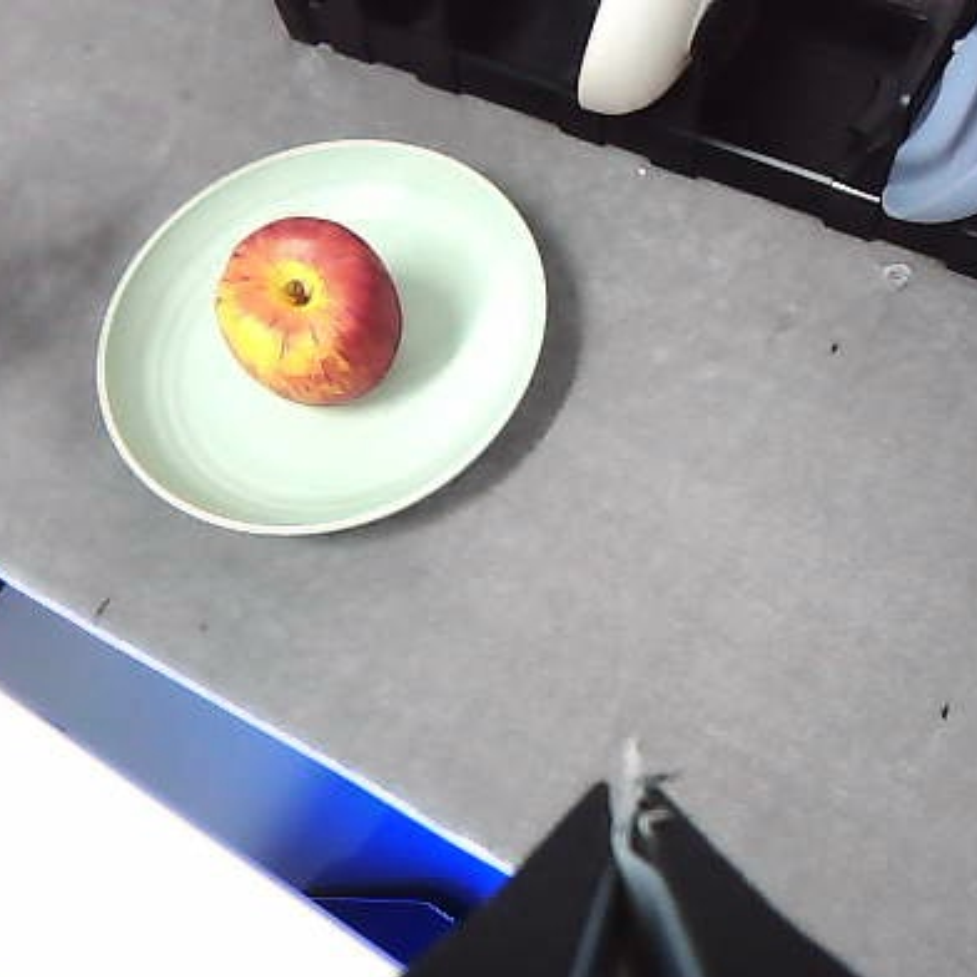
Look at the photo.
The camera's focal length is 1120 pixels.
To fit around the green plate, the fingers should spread 19 centimeters.
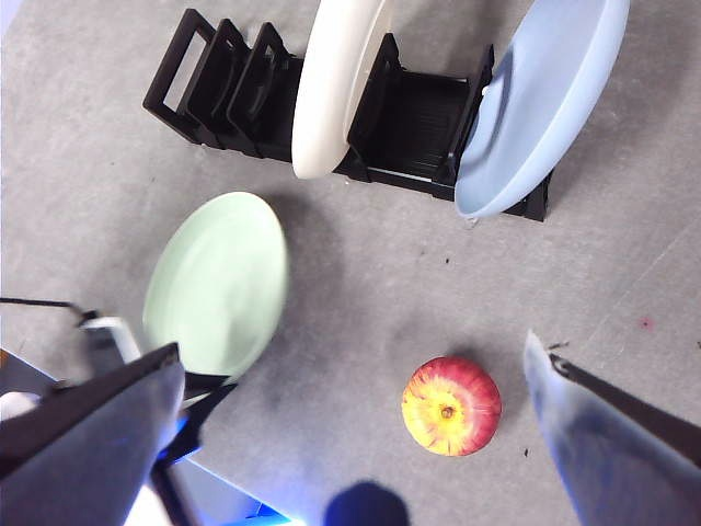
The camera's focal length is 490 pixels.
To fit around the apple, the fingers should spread 7 centimeters.
